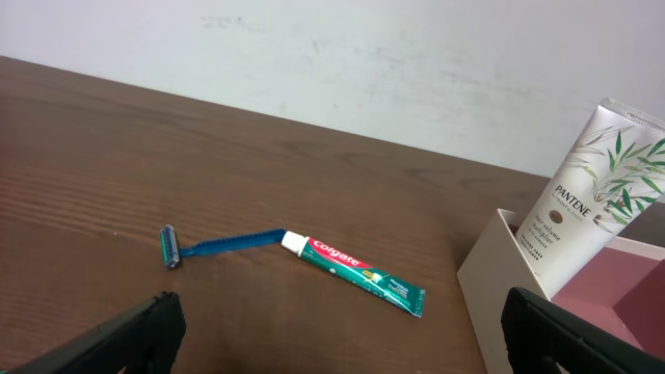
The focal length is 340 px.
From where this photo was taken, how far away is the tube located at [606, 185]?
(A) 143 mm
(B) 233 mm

B

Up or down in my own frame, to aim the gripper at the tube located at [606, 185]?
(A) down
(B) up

A

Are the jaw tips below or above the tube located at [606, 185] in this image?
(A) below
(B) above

A

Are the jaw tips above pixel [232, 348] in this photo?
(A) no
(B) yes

B

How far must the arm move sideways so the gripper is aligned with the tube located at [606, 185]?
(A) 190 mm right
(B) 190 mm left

A

